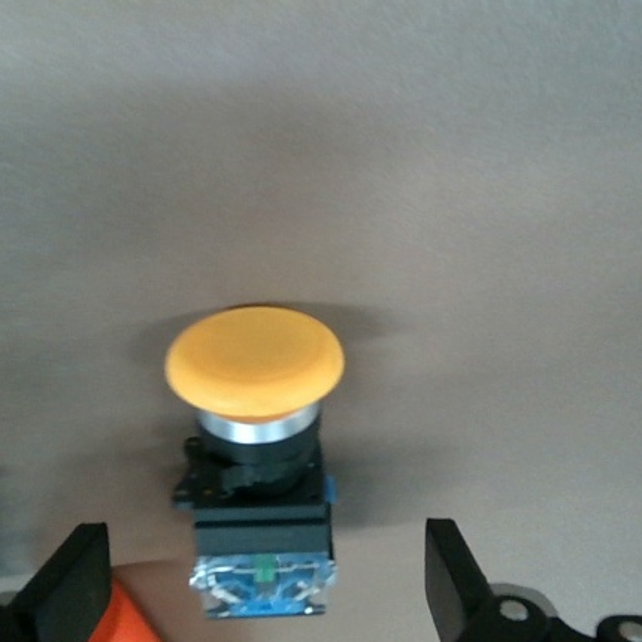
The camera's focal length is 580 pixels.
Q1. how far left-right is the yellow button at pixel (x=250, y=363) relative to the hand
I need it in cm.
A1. For the yellow button at pixel (x=250, y=363): 0.2 centimetres left.

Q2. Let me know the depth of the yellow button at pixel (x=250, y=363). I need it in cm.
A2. It's roughly 12.7 centimetres from the lens.

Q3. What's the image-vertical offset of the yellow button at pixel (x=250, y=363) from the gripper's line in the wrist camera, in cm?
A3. Shift 5.5 centimetres up to line up.

